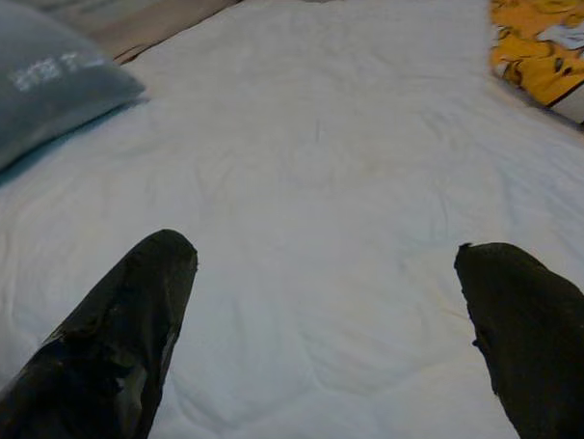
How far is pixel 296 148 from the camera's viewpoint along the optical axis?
1.688 ft

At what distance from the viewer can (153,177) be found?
492 mm

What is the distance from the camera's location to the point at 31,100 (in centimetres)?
49.9

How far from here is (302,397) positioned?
28.0cm

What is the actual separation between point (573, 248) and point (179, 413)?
1.177 ft

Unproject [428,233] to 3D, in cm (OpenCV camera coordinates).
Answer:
(13.2, 1.4, 37.6)

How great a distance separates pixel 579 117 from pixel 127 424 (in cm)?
58.6

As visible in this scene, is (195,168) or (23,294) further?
(195,168)

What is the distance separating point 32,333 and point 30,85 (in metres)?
0.323

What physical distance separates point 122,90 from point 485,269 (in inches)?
24.99

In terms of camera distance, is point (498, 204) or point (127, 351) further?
point (498, 204)

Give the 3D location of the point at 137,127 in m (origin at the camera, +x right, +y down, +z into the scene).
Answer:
(-0.233, -0.138, 0.594)

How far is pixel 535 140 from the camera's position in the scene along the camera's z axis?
1.539ft

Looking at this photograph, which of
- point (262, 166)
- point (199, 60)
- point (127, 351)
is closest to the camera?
point (127, 351)

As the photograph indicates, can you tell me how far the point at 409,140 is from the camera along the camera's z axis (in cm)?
50.1

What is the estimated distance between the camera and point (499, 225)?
37.3 cm

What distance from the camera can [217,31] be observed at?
0.925 metres

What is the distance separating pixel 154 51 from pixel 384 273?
2.509 ft

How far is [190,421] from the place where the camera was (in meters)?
0.286

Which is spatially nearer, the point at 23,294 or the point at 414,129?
the point at 23,294

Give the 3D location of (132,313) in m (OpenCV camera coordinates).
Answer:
(-0.028, 0.017, 0.070)

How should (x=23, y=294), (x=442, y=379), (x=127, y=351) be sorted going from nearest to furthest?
(x=127, y=351), (x=442, y=379), (x=23, y=294)

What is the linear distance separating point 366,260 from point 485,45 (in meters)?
0.567
